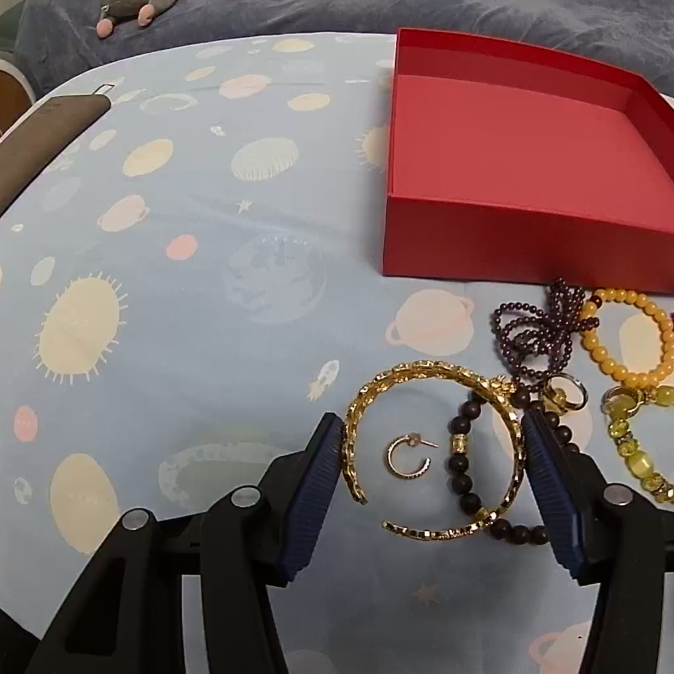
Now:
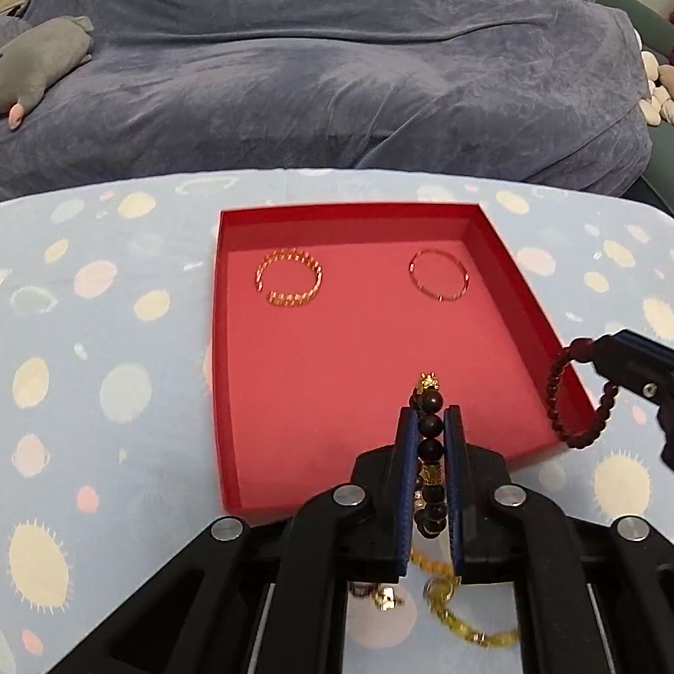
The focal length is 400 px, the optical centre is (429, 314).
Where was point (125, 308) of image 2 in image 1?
[277, 103]
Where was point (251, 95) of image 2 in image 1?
[396, 8]
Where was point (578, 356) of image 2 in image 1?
moved
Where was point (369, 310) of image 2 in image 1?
[541, 133]
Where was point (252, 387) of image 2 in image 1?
[419, 161]
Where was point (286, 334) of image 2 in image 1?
[457, 131]
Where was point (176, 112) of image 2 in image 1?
[319, 16]
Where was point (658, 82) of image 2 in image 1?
out of view
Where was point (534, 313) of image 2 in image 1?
out of view
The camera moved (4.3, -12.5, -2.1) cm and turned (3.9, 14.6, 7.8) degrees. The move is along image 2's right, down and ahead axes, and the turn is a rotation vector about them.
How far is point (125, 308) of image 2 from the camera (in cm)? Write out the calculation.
In image 1: (277, 103)
Lens distortion: too large to triangulate
Depth: about 26.2 cm
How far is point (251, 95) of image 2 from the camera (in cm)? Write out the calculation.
In image 1: (396, 8)
Lens distortion: too large to triangulate
Depth: about 66.9 cm
